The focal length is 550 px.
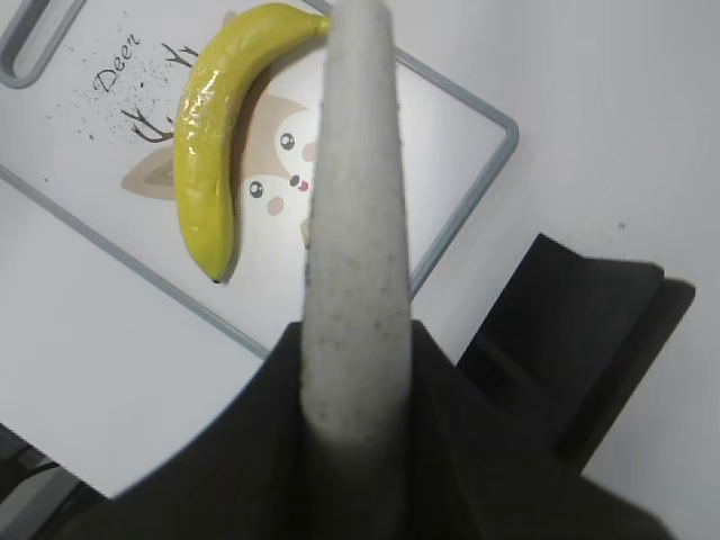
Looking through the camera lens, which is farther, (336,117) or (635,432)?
(635,432)

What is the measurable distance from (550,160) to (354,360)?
0.304 m

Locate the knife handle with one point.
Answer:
(306, 231)

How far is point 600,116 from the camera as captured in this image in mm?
350

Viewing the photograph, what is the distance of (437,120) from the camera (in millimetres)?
359

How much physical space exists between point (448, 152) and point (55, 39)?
0.934 feet

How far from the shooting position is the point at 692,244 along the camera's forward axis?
0.347 m

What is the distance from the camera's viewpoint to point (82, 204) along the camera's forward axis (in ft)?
1.286

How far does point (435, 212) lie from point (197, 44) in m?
0.197

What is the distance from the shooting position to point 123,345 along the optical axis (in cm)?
39.5

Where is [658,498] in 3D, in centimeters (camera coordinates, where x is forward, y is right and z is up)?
(35.4, 18.9, -15.9)

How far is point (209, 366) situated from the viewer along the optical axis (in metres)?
0.387

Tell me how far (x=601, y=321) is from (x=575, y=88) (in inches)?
6.54

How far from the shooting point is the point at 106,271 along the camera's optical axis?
39.4 cm

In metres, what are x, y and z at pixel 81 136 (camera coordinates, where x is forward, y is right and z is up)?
(0.390, -0.197, 0.079)

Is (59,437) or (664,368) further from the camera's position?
(59,437)

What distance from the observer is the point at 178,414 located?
0.391m

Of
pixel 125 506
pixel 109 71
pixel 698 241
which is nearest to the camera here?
pixel 125 506
